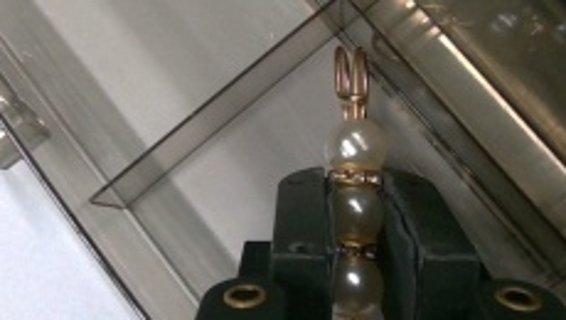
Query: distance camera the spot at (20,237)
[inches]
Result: 4.8 inches
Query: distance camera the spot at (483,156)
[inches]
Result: 4.6 inches
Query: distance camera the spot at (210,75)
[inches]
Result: 5.0 inches
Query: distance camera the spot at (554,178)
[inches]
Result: 4.5 inches
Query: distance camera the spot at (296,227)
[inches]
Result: 3.1 inches
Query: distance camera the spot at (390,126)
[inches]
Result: 4.7 inches
